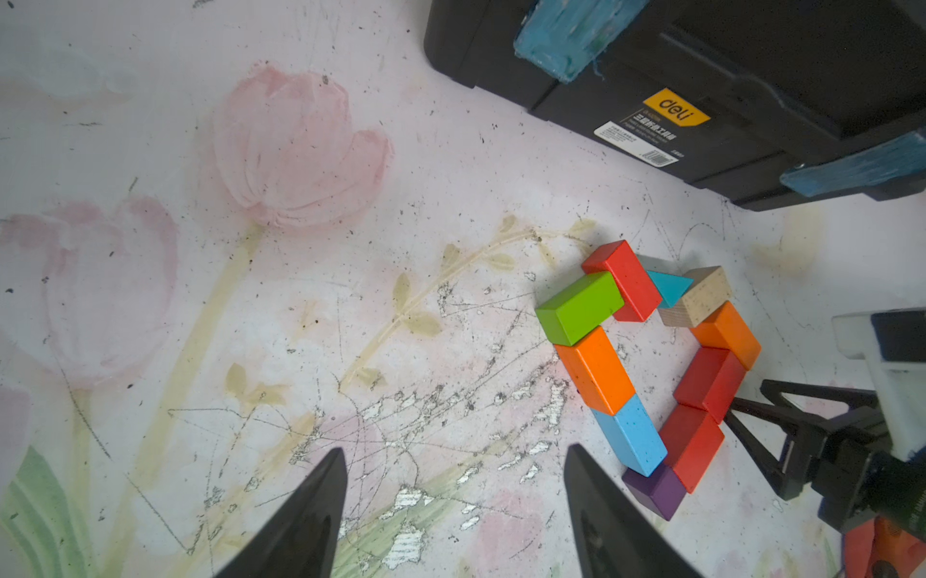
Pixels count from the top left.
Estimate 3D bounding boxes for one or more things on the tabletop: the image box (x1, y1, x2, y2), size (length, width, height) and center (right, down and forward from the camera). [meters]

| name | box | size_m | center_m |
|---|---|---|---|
| green block | [535, 272, 624, 346] | [0.064, 0.035, 0.029] | [0.089, 0.013, 0.265] |
| orange block | [555, 326, 636, 416] | [0.059, 0.032, 0.030] | [0.103, 0.060, 0.266] |

